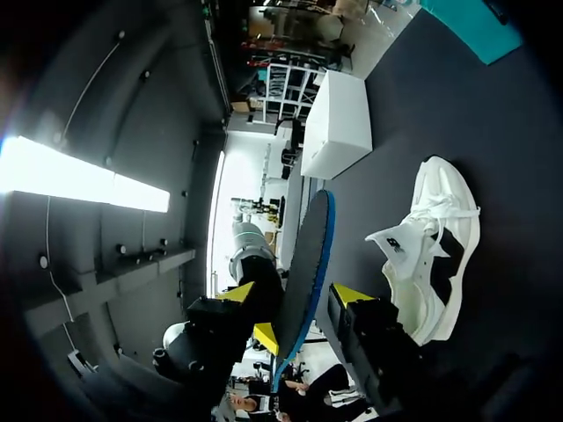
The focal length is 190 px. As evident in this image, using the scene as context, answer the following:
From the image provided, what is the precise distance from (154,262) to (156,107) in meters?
2.83

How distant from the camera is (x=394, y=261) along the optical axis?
0.16 m

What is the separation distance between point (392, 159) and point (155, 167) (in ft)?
12.94

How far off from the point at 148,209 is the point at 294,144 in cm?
275.0

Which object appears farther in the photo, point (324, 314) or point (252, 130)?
point (252, 130)

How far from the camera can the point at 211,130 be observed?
4589 millimetres

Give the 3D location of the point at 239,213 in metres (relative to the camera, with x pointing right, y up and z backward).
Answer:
(-0.507, 0.031, -1.674)

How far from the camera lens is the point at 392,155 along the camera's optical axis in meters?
0.38

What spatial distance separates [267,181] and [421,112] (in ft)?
13.01

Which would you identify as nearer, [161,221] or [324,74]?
[324,74]

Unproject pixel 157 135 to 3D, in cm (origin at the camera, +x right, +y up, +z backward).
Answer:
(-262.7, 154.8, -256.9)

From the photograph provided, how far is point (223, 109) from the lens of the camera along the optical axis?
4.31 metres

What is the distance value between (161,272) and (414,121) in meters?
3.98

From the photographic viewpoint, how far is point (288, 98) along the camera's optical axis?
3.73m

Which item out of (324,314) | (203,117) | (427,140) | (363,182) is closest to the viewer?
(427,140)

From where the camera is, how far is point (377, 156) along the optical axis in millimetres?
452

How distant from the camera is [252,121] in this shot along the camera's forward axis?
15.152 feet

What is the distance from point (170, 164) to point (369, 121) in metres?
4.26

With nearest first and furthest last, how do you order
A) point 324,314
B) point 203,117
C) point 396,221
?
point 396,221, point 324,314, point 203,117

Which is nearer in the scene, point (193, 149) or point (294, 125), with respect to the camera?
point (294, 125)

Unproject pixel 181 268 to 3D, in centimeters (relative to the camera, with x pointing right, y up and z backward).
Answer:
(-321.7, -149.4, -443.8)

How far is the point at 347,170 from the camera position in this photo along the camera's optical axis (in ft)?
2.13

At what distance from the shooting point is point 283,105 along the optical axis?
394.2 centimetres
